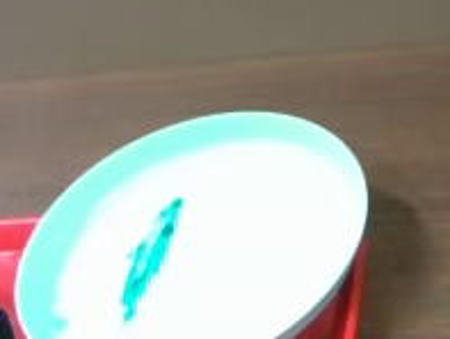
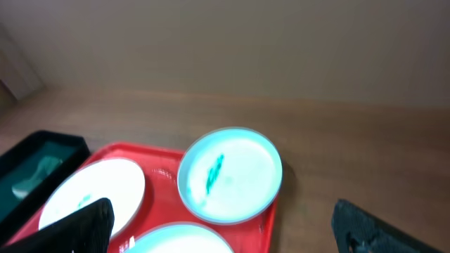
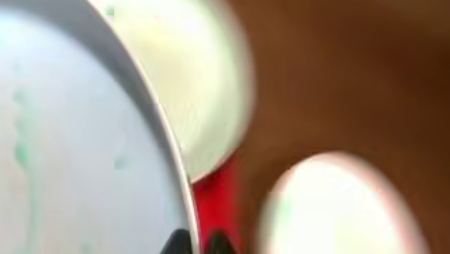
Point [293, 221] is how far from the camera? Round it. 39 centimetres
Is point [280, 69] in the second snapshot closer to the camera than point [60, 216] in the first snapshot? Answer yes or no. no
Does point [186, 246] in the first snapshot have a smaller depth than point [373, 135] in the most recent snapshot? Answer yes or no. yes
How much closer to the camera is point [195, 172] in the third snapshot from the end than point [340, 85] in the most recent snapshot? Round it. 8 centimetres
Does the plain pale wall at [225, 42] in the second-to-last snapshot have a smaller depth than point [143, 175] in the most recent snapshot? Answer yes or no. no
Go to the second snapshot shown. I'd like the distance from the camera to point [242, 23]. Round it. 50 centimetres
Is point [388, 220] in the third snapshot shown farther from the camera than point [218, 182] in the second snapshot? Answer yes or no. yes
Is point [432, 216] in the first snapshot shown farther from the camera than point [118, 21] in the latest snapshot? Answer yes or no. yes
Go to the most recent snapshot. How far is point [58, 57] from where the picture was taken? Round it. 12 centimetres
